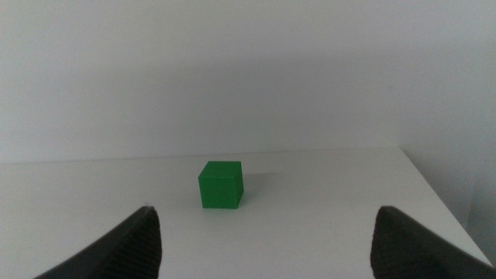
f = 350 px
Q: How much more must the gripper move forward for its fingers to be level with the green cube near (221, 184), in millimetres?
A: 328 millimetres
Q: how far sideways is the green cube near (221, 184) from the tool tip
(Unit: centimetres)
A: Left 4.2 centimetres
